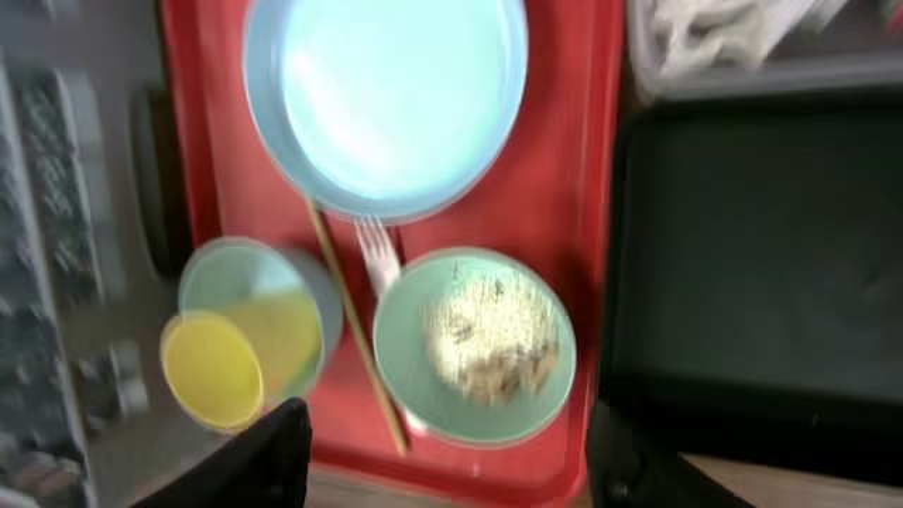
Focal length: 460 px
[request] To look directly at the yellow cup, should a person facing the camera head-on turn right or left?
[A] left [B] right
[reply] B
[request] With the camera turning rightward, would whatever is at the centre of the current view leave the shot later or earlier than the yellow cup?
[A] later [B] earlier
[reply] A
